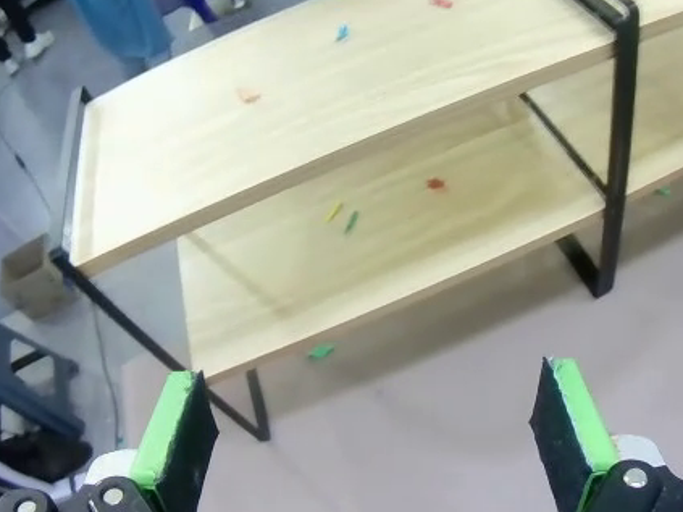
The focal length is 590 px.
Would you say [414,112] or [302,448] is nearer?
[414,112]

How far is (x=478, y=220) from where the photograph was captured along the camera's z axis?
20.36 inches

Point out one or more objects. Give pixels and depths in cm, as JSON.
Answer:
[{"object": "shelves", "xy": [377, 70], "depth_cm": 39.0}]

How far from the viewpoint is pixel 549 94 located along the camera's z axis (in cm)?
58.0

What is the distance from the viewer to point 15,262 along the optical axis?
197.7 cm

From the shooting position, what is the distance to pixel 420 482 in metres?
0.557

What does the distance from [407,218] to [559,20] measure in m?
0.237

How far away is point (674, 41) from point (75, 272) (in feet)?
2.129

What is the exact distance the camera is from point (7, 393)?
4.980 ft

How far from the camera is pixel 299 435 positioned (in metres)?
0.623

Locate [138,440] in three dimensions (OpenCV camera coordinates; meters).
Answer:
(-0.251, 0.228, 0.672)

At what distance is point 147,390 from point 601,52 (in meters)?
0.634

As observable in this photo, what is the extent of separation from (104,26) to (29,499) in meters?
2.916

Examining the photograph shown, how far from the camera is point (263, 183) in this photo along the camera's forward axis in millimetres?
360

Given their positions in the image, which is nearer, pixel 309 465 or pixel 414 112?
pixel 414 112

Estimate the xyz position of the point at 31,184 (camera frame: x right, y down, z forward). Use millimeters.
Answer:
(-1511, -328, 2569)

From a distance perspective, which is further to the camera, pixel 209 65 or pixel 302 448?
pixel 302 448

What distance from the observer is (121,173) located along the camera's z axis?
0.412 metres
